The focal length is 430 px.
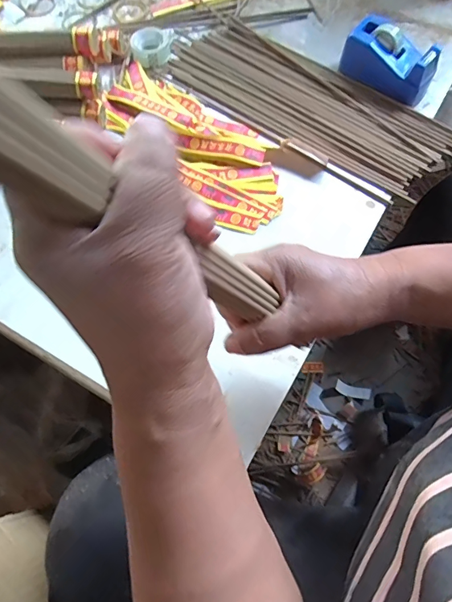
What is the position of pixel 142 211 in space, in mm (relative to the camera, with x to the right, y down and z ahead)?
(-27, -29, 139)

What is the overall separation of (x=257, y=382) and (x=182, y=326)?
0.704ft

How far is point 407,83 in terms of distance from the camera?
0.456 metres

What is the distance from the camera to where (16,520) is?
1.355 ft

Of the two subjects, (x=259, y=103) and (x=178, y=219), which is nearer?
(x=178, y=219)

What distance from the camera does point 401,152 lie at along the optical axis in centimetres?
44.8

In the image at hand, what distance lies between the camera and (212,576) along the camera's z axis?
0.189 m

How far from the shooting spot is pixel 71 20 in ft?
1.860

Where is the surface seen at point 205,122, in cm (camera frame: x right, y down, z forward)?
(-2.3, -20.0, 47.4)

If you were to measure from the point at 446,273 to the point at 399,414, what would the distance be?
0.466 m

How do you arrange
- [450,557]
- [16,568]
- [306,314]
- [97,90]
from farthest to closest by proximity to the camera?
[97,90], [16,568], [306,314], [450,557]

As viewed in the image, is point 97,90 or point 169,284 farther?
point 97,90

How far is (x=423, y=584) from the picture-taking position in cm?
16.8

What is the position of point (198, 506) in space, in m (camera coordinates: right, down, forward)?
(-0.012, 0.090, 0.185)

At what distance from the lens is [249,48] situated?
0.516 metres

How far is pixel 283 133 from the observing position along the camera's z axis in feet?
1.532

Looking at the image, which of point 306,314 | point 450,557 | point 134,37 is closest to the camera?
point 450,557

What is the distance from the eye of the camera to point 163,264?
14.3cm

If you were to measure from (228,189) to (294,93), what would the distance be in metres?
0.158

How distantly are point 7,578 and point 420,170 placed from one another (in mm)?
532

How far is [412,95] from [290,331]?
1.167 ft

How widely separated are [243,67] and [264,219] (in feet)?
0.710

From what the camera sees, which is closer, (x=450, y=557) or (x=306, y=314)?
(x=450, y=557)
